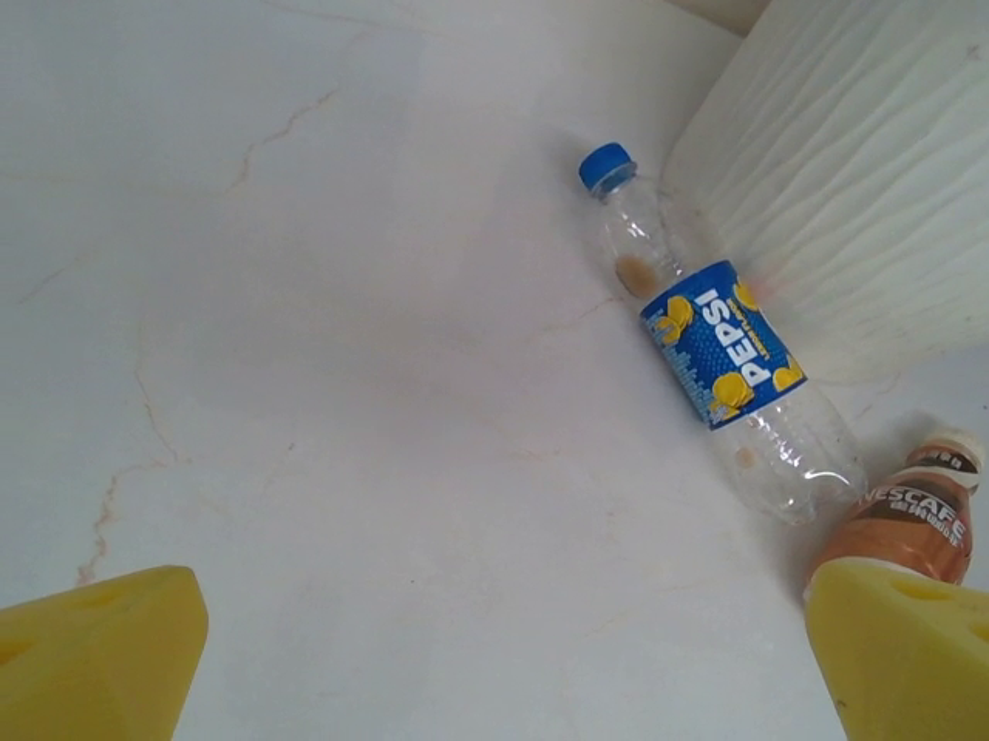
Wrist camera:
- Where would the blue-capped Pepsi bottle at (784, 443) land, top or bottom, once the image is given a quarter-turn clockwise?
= bottom
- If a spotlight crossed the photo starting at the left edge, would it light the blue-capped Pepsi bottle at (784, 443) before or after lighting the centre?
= after
